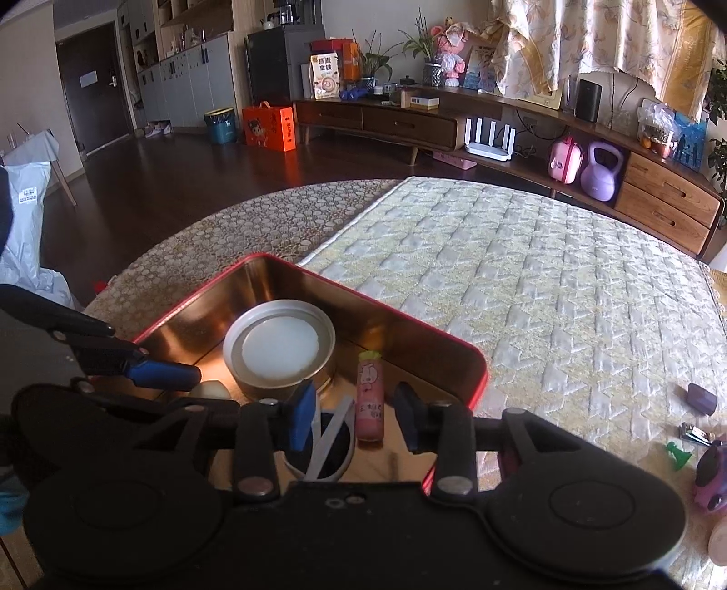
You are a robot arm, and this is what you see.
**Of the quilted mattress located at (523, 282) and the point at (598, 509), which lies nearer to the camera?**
The point at (598, 509) is nearer.

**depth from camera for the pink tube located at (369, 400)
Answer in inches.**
7.6 inches from the camera.

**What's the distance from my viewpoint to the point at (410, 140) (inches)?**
I'd say 64.3 inches.

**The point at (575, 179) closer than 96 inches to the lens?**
yep

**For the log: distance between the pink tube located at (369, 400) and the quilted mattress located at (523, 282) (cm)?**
Best guess: 20.5 centimeters.

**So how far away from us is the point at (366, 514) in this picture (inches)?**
Roughly 2.0 inches from the viewpoint.

